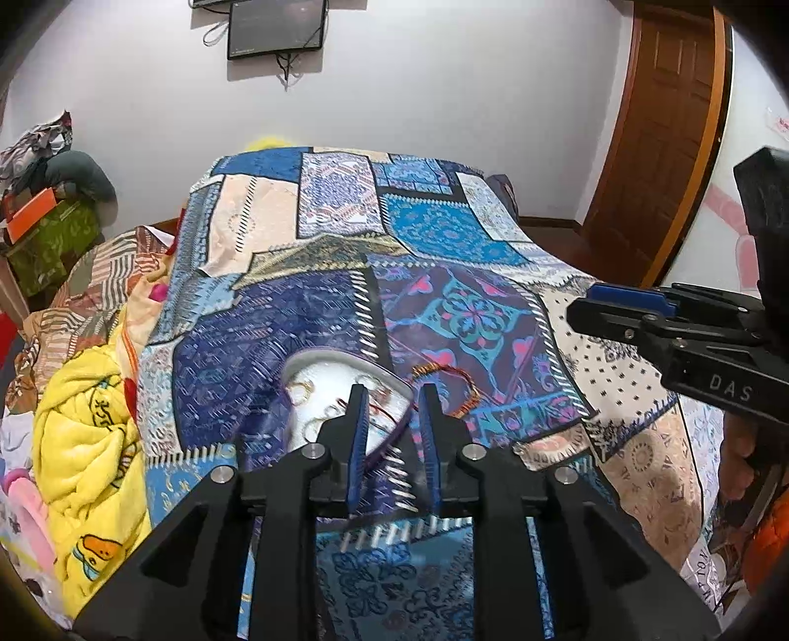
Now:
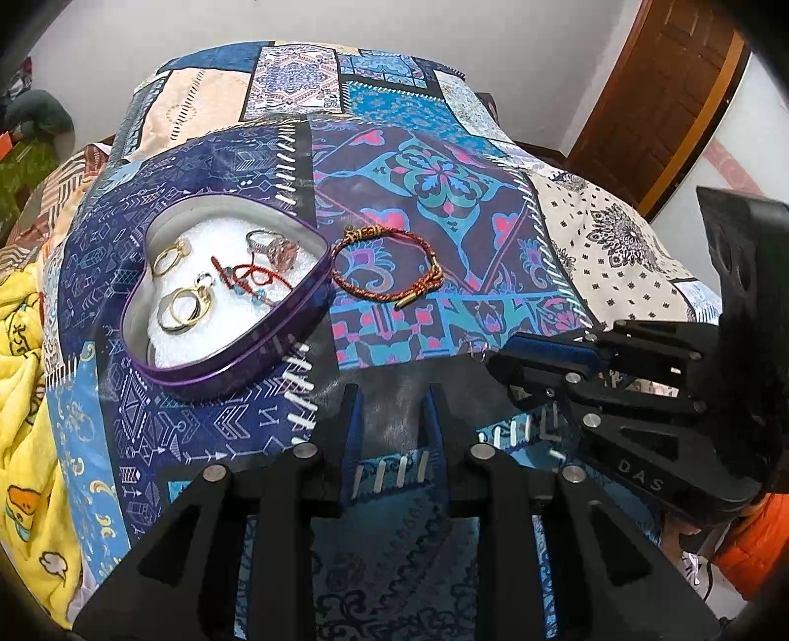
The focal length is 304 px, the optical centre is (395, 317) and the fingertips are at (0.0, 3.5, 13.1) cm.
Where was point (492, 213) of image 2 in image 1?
[513, 340]
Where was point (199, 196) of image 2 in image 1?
[315, 349]
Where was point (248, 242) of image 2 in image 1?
[355, 384]
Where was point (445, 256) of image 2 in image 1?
[479, 380]
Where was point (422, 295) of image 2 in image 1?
[468, 412]
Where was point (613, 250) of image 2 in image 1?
[609, 348]
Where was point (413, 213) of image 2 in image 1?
[458, 351]
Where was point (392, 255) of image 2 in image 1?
[445, 384]
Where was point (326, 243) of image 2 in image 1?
[408, 386]
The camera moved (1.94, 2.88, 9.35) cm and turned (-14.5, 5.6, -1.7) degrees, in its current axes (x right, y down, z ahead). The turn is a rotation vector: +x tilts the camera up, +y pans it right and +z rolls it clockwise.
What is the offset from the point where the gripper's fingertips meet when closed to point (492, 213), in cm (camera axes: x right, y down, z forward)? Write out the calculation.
In image 1: (513, 340)
Lens distortion: too large to triangulate
Depth by eye ≈ 21.2 cm
Right of the camera ≈ 7.3 cm
Down from the camera ≈ -7.9 cm
From the fingertips = (right, down, depth) − fingertips = (7.3, -7.9, 21.2) − (0.0, 3.5, 13.1) = (7.3, -11.4, 8.1) cm
If I closed now, would that point be between the fingertips? no
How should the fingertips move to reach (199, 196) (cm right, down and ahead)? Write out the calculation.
In image 1: (315, 349)
Lens distortion: too large to triangulate
Depth by eye ≈ 12.6 cm
Right of the camera ≈ -10.3 cm
Down from the camera ≈ -6.4 cm
From the fingertips = (right, down, depth) − fingertips = (-10.3, -6.4, 12.6) − (0.0, 3.5, 13.1) = (-10.3, -9.9, -0.5) cm
If I closed now, would that point be between the fingertips? no
